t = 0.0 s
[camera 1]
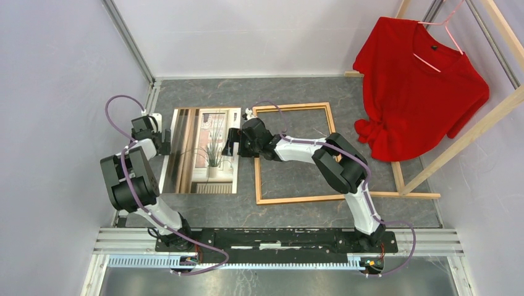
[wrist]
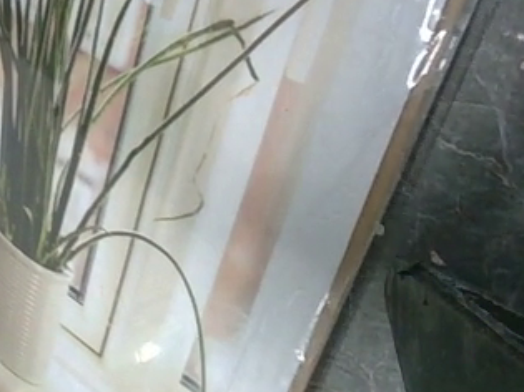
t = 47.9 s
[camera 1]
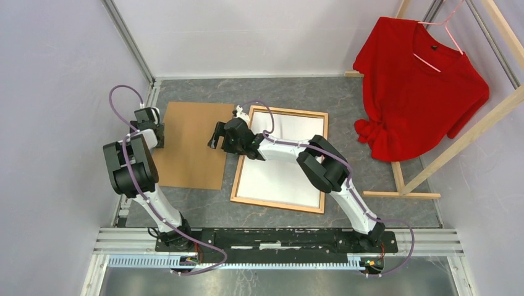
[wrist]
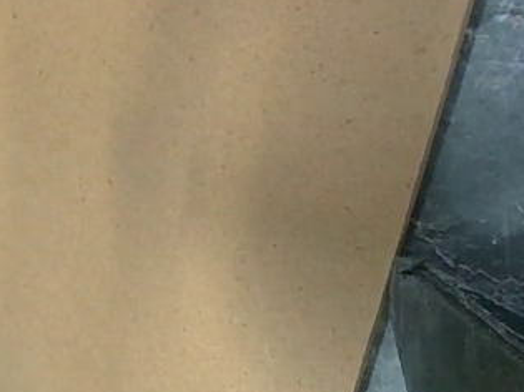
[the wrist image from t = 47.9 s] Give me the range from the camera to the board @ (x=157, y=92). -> 190 millimetres
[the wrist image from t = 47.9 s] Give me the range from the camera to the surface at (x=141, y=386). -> 210 millimetres
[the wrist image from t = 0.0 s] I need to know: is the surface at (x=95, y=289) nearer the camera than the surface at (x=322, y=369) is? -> No
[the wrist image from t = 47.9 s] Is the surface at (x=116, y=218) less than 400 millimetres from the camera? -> Yes
